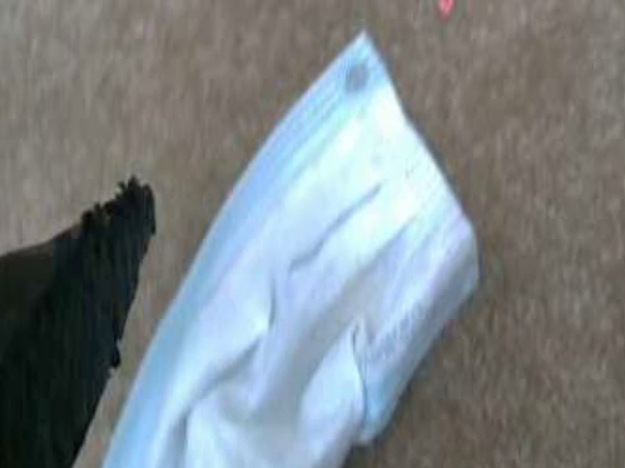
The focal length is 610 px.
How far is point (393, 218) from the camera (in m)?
0.178
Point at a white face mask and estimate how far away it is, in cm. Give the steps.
Pixel: (335, 263)
Opposite edges: (163, 319), (355, 442)
Span in pixels = sqrt((355 - 163)^2 + (442 - 319)^2) = 228 px
Real span: about 6.5 cm
Depth = focal length * real span / span in pixels = 610 * 6.5 / 228 = 17.4 cm
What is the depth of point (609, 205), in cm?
19.7
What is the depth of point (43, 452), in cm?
8.2
